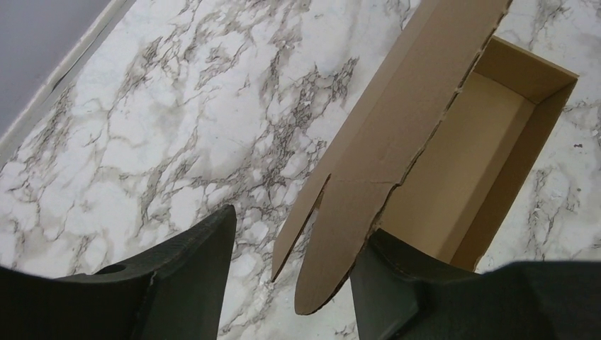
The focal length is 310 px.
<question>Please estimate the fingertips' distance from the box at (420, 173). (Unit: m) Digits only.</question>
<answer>0.266</answer>
